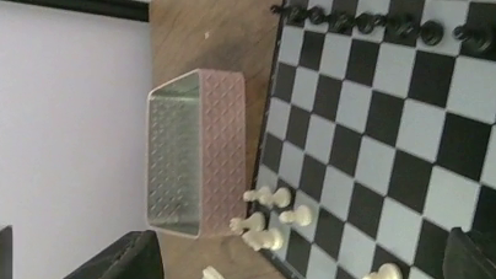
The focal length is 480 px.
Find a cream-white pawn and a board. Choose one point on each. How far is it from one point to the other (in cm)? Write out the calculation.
Cream-white pawn: pixel (388, 278), depth ≈ 29.1 cm
Board: pixel (410, 140), depth ≈ 29.5 cm
Gap in the image plane ≈ 8.5 cm
Depth gap = 29.5 - 29.1 = 0.4 cm
Distance = √(gap in the image plane² + depth gap²) = √(8.5² + 0.4²) = 8.5 cm
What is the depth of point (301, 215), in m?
0.375
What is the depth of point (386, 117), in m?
0.315
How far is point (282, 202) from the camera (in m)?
0.397
